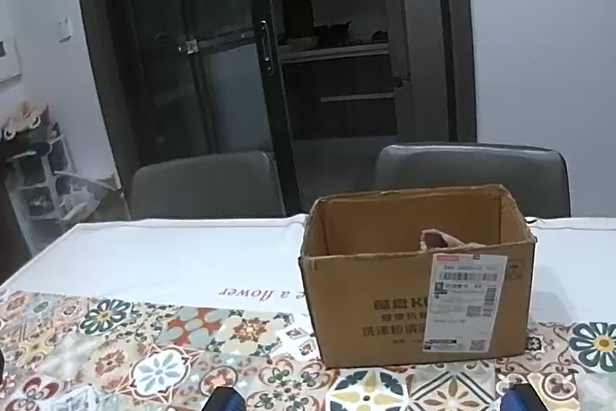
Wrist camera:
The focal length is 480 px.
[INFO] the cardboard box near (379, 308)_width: 22.7 cm
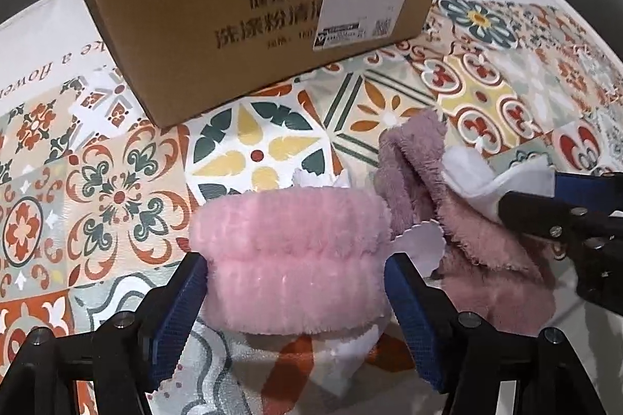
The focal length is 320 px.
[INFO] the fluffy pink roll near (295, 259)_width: 6.5 cm
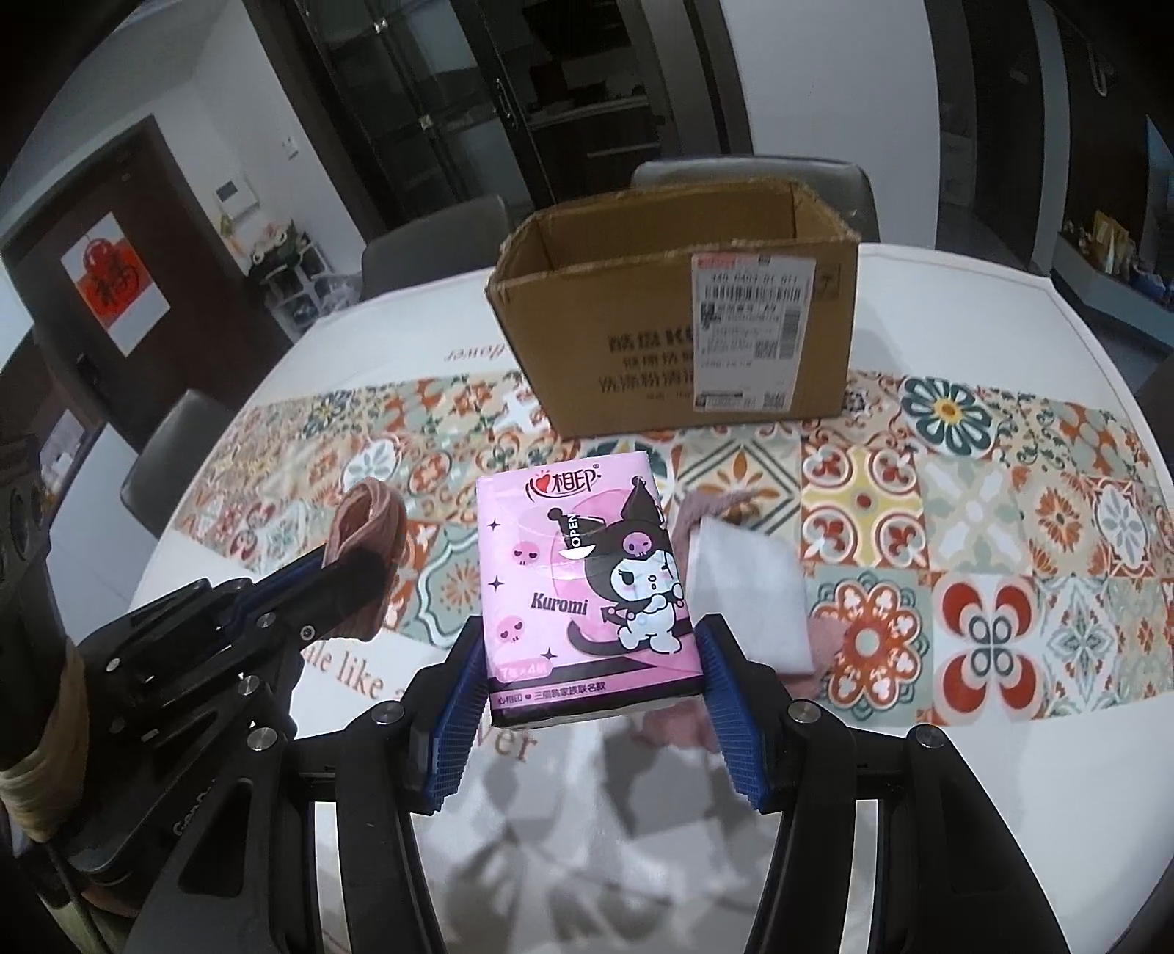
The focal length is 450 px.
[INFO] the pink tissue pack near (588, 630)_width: 4.7 cm
